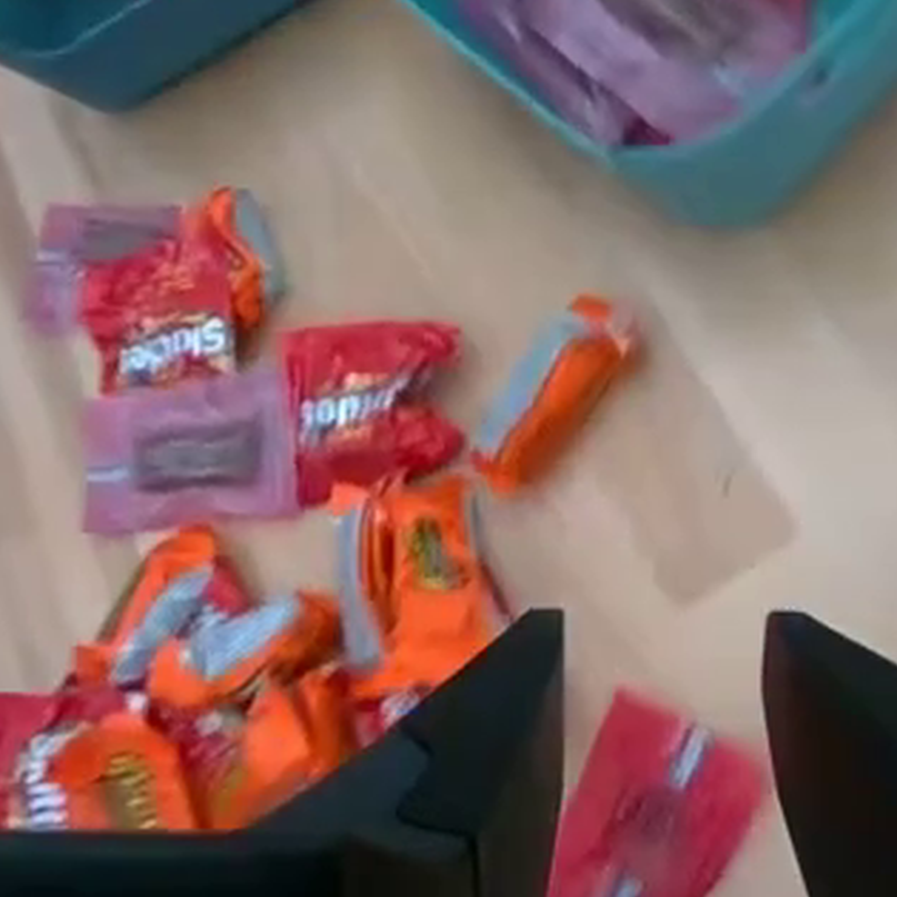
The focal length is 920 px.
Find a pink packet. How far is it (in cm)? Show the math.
Position in the image: (189, 445)
Edge pixels: (178, 386), (193, 522)
Size in the image = √((193 - 178)² + (522 - 386)²) = 137 px
True size ≈ 5.9 cm
Distance = focal length · true size / size in the image = 920 · 5.9 / 137 = 39.6 cm
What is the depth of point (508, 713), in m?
0.076
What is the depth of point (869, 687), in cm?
8.2
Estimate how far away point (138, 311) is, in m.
0.393
